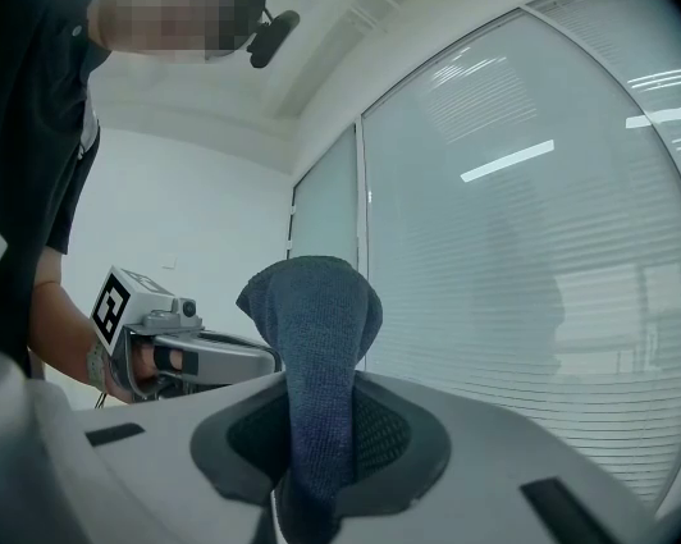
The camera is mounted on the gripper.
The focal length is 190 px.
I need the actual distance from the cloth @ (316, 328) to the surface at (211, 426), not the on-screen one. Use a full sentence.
The direct distance between the cloth @ (316, 328) and the surface at (211, 426) works out to 0.055m.
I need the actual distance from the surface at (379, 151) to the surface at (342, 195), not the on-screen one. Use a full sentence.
The direct distance between the surface at (379, 151) and the surface at (342, 195) works out to 0.309m.
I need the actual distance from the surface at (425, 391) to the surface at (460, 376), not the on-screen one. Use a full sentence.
The direct distance between the surface at (425, 391) and the surface at (460, 376) works out to 0.563m.
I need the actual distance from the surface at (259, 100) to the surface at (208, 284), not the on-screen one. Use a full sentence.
The direct distance between the surface at (259, 100) and the surface at (208, 284) works out to 2.096m.
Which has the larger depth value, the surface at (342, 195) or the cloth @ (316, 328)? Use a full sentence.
Of the surface at (342, 195) and the cloth @ (316, 328), the more remote from the camera is the surface at (342, 195).
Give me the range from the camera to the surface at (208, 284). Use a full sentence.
In this image, the depth of the surface at (208, 284) is roughly 1.209m.
